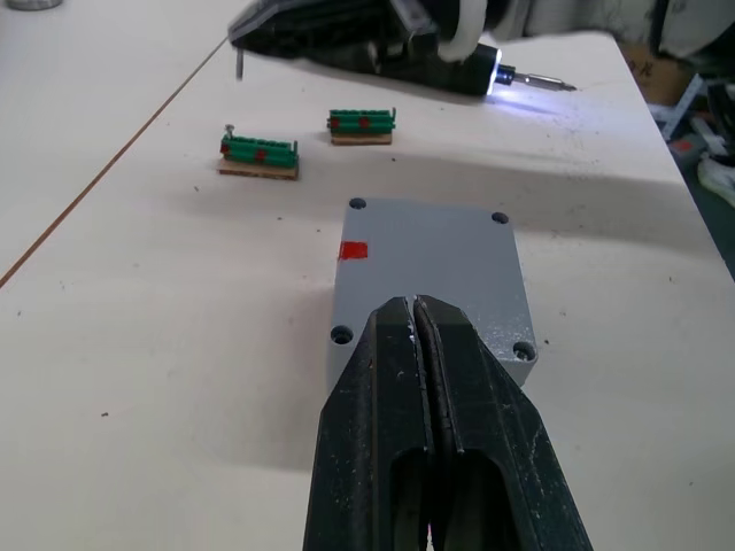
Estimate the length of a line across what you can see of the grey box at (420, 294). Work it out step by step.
Actual span ~ 7.1 cm
Opposite edges: (333, 294), (525, 294)
Span in the image = 525 - 333 = 192 px
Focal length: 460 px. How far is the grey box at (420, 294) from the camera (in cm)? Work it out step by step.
Distance = focal length * actual span / span in the image = 460 * 7.1 / 192 = 17.0 cm
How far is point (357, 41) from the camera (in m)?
0.226
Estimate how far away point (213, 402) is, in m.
0.187
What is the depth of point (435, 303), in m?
0.084
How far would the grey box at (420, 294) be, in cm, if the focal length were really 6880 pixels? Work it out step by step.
Distance = focal length * actual span / span in the image = 6880 * 7.1 / 192 = 254.4 cm
